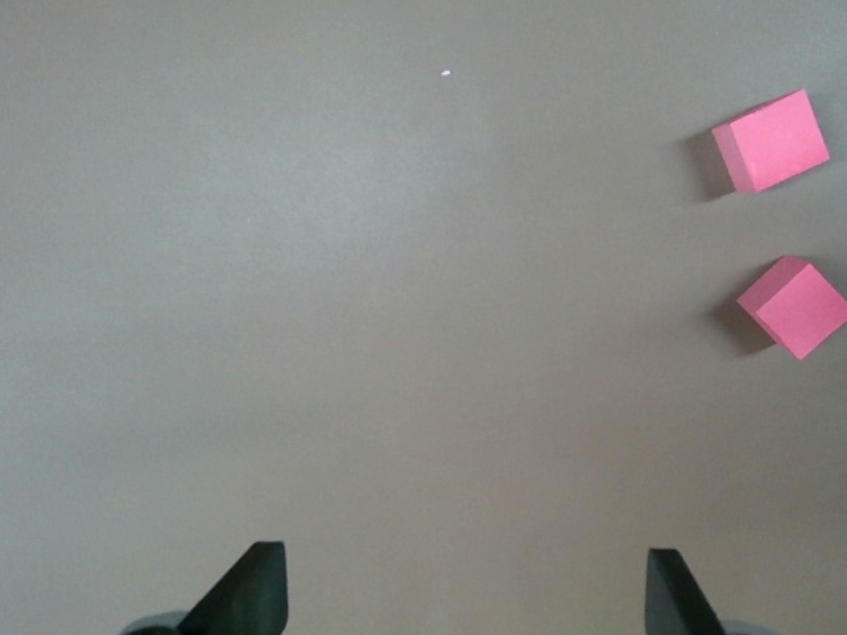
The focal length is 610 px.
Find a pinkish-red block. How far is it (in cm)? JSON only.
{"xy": [773, 142], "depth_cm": 48.0}
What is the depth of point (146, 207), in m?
0.591
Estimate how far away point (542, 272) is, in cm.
57.9
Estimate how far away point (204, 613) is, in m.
0.116
